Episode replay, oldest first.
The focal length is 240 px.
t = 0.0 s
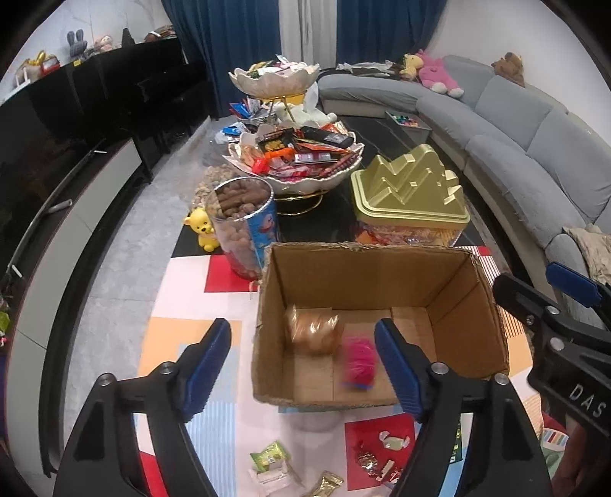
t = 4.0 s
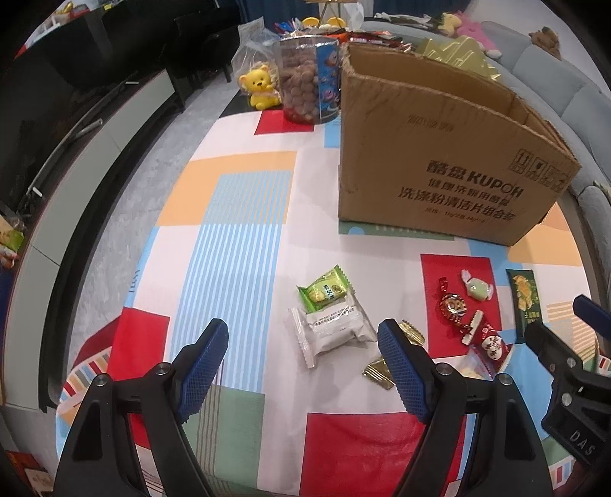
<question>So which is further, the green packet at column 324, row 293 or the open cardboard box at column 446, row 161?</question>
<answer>green packet</answer>
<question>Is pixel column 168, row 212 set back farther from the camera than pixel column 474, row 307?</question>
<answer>yes</answer>
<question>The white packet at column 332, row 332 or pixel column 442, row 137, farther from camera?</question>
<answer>white packet at column 332, row 332</answer>
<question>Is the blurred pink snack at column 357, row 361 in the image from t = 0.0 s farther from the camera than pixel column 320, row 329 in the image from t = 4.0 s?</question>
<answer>yes</answer>
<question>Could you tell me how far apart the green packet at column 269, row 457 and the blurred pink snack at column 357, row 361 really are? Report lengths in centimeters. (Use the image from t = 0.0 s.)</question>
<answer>17.1</answer>
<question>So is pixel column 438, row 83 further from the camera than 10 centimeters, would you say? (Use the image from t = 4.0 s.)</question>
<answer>yes</answer>
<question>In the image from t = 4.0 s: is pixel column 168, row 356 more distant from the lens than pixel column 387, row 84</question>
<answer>yes</answer>
